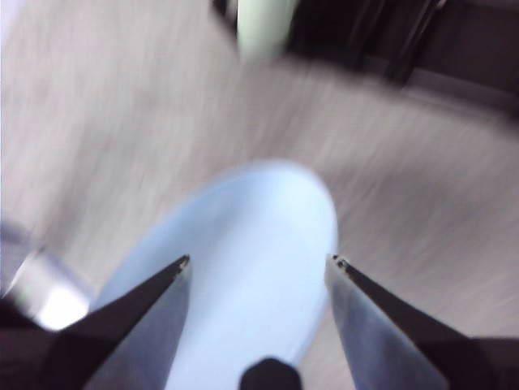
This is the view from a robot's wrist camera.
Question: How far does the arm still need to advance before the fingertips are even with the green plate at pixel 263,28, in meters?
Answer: 0.245

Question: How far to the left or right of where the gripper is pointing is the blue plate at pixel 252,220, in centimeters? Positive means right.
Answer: -1.1

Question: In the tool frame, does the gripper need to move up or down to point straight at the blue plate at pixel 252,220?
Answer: down

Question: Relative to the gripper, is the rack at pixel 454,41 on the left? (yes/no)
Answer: No.

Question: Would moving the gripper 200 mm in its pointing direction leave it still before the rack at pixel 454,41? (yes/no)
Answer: Yes.

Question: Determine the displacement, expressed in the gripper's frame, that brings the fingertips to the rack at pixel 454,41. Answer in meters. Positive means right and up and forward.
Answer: [0.180, 0.081, 0.263]

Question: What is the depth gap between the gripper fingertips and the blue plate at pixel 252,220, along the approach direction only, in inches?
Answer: 6.8

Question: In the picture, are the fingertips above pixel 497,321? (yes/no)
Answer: Yes.

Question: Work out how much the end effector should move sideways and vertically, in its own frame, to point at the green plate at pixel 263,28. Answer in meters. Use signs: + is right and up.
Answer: [-0.001, 0.092]

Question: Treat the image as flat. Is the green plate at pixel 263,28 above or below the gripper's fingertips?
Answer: Above.

